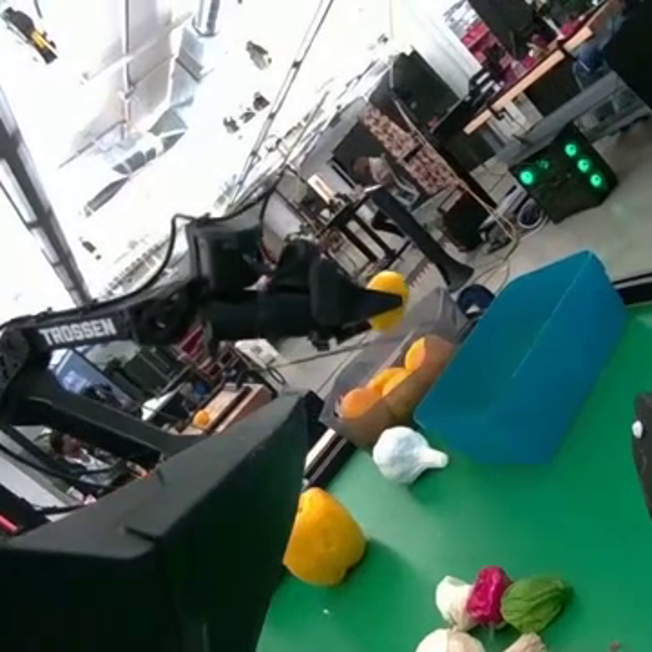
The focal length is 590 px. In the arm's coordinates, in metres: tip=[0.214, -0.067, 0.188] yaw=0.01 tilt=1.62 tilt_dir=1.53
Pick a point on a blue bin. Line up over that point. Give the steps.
Blue bin: at (498, 408)
Going straight down, the gripper lands: below the picture
Gap right in the picture ≈ -0.058 m
Gap up in the picture ≈ 0.294 m
Picture right, in the arm's axes = (cos(yaw), sin(yaw)) = (cos(0.01), sin(0.01)) = (1.000, 0.010)
Picture up, in the arm's axes = (-sin(yaw), cos(yaw)) = (-0.010, 1.000)
Move = gap right · picture right + gap up · picture up = -0.058 · (1.000, 0.010) + 0.294 · (-0.010, 1.000) = (-0.061, 0.293) m
Goal = tip + move = (0.214, -0.067) + (-0.061, 0.293) = (0.153, 0.226) m
Distance to move = √((-0.061)² + 0.293²) = 0.299 m
Lined up before moving (within 0.02 m)? 0.299 ≥ 0.02, so no
